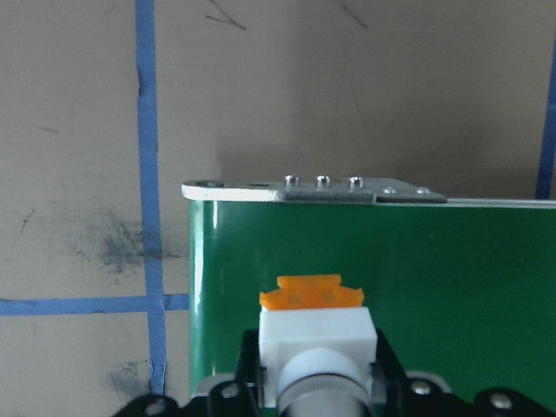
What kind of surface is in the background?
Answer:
A scuffed, greyish-beige flat surface
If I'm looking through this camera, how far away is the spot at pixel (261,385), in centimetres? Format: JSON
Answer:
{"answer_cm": 13.1}
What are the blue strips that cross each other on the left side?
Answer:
They look like strips of blue tape stuck to the surface.
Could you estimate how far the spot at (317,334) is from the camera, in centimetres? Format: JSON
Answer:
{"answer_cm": 12.4}
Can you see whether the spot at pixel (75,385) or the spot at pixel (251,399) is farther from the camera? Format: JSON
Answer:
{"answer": "spot at pixel (75,385)"}
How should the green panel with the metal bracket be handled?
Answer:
Hold it firmly by its sides and take care around the metal bracket and its small raised pins.
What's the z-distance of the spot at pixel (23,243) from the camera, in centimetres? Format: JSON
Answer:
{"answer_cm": 23.2}
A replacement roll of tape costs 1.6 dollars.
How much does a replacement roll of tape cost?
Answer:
A replacement roll of tape costs 1.6 dollars.
